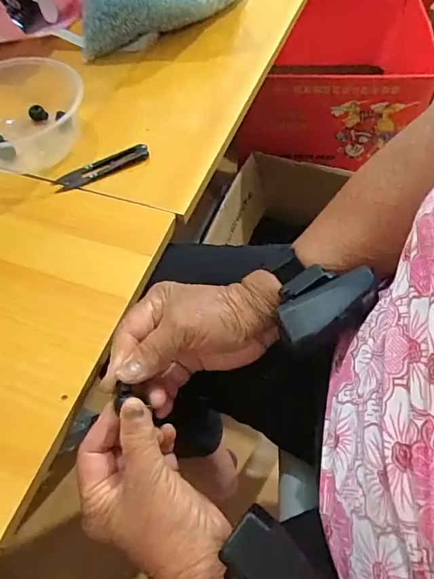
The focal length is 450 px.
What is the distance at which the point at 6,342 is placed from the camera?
0.36 meters

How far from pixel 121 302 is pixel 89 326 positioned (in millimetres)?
33

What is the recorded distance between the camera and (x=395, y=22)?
1.02 metres

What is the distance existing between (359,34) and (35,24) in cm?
74.2

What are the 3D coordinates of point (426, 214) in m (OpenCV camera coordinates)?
(0.100, -0.036, 0.214)

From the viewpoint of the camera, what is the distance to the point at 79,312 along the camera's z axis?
0.38 metres

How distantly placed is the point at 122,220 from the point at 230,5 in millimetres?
401

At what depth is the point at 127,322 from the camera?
323 millimetres

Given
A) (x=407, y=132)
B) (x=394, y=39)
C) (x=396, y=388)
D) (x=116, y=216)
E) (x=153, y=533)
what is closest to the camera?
(x=396, y=388)

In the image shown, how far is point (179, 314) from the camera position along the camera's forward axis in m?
0.31

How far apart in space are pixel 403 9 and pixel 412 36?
0.08 meters

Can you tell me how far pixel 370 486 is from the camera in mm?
235

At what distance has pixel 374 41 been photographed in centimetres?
105.1

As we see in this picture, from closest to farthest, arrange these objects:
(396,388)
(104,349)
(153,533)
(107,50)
(396,388), (153,533), (104,349), (107,50)

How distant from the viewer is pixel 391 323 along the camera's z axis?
0.24 m

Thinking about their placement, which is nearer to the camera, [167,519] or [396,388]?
[396,388]

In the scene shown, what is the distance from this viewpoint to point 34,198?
1.474 feet

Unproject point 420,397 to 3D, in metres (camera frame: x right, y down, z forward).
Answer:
(0.091, 0.049, 0.201)

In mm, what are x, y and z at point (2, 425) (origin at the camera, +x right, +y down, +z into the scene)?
(-159, 101, 331)

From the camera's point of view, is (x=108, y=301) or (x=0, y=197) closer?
(x=108, y=301)

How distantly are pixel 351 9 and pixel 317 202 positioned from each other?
42.6 centimetres

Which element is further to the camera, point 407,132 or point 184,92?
point 184,92

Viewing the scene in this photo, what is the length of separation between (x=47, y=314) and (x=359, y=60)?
3.437ft
